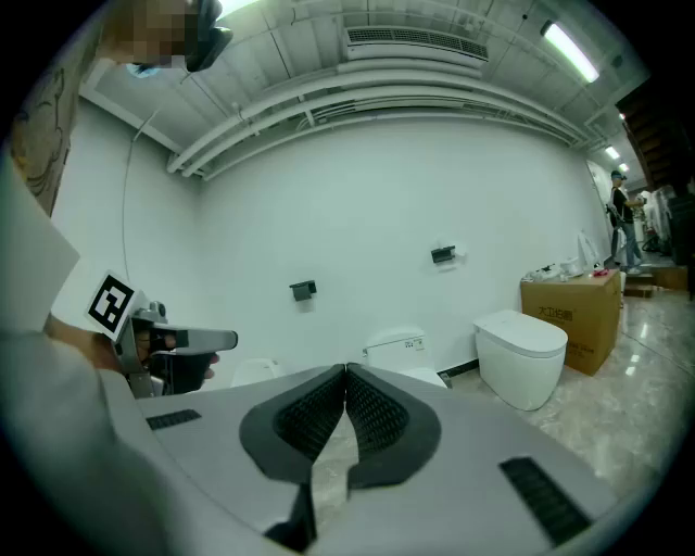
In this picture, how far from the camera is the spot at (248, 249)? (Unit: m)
1.42 m

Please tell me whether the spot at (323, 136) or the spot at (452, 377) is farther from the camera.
the spot at (323, 136)

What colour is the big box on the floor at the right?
Brown

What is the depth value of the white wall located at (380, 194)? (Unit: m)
1.30 m

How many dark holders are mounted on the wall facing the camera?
There are two dark holders on the wall.

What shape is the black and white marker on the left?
The marker is square.

